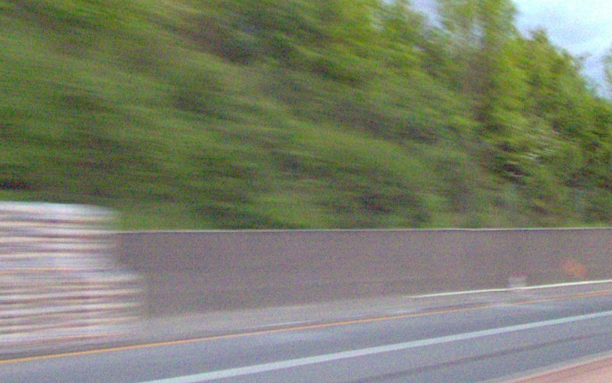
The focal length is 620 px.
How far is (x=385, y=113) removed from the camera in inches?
758

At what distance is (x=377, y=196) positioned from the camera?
54.1 feet

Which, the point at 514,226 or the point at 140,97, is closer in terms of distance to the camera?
the point at 140,97

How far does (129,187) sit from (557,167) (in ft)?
64.7

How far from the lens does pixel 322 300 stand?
40.7ft

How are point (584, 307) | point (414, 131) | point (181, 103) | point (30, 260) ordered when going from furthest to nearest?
point (414, 131)
point (181, 103)
point (584, 307)
point (30, 260)

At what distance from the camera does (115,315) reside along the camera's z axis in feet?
31.7

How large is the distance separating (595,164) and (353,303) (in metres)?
19.2

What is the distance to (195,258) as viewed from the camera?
10937 mm

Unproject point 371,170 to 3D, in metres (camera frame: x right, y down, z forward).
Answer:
(1.70, -0.53, 16.43)

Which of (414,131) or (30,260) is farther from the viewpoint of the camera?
(414,131)

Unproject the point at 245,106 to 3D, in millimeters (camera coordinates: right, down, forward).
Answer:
(-1355, -1838, 14288)

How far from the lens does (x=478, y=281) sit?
52.7 ft

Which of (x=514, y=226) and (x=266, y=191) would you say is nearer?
(x=266, y=191)

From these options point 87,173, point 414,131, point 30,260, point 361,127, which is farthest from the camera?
point 414,131

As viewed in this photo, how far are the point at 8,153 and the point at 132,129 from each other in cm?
256

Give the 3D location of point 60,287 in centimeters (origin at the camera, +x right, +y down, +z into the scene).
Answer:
(-319, 120, 805)

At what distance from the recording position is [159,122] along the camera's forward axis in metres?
12.8

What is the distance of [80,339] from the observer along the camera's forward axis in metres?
8.12

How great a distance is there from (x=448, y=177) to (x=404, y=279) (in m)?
5.77

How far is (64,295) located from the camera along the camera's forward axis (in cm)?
807

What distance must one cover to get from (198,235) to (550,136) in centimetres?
1932

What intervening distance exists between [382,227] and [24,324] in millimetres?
8432
